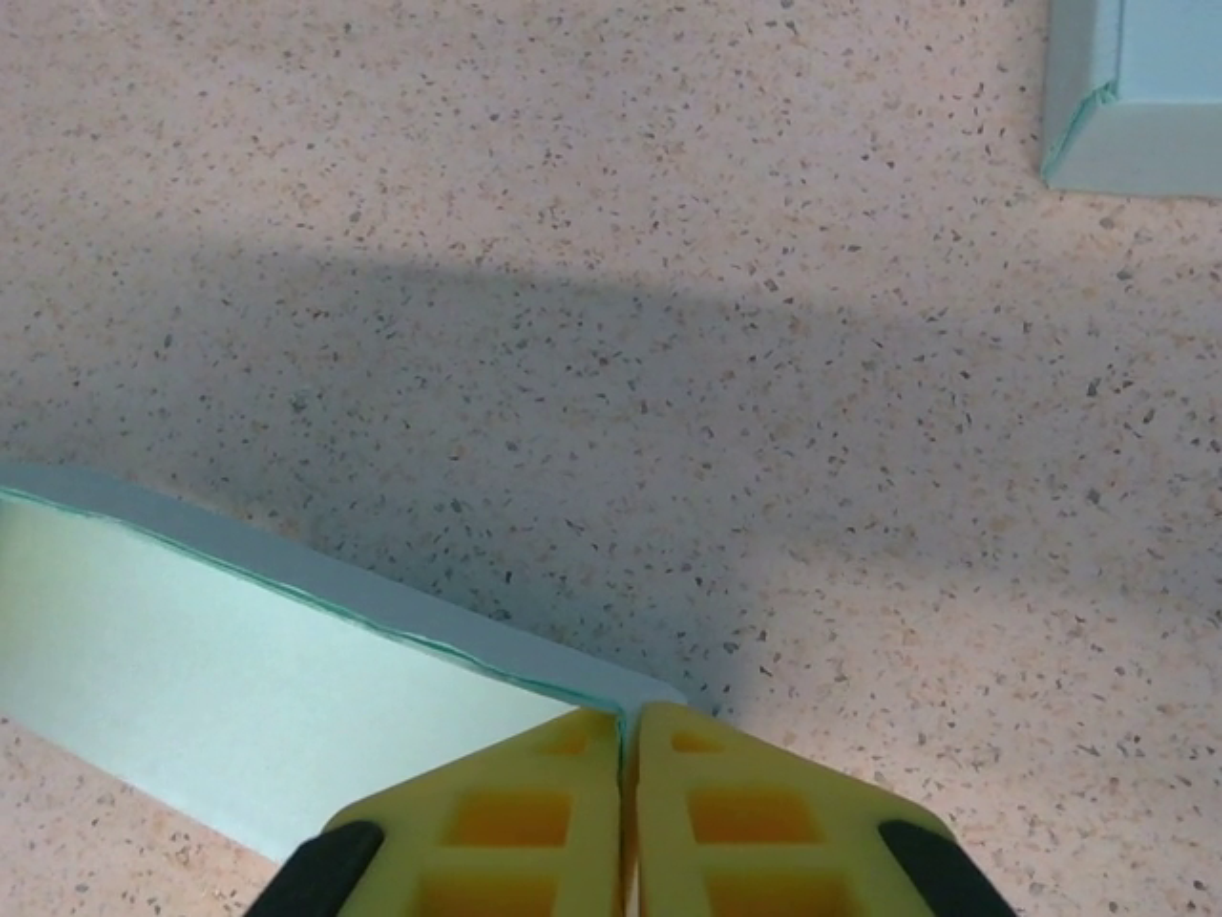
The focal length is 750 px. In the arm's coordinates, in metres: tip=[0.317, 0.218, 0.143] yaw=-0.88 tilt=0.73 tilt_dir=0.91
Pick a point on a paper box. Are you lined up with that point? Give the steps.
Paper box: at (1135, 65)
Going straight down, the gripper lands at: (710, 692)
Gap right in the image ≈ 0.119 m
Gap up in the image ≈ 0.155 m
Image right, in the arm's axes = (cos(yaw), sin(yaw)) = (cos(-0.88), sin(-0.88)) = (0.637, -0.771)
Image up, in the arm's axes = (-sin(yaw), cos(yaw)) = (0.771, 0.637)
Move = gap right * image right + gap up * image up = 0.119 * (0.637, -0.771) + 0.155 * (0.771, 0.637) = (0.195, 0.007) m
New position = tip + move = (0.317, 0.218) + (0.195, 0.007) = (0.512, 0.225) m
Distance to move = sqrt(0.195^2 + 0.007^2) = 0.195 m
Lined up (within 0.02 m)? 0.195 >= 0.02, so no
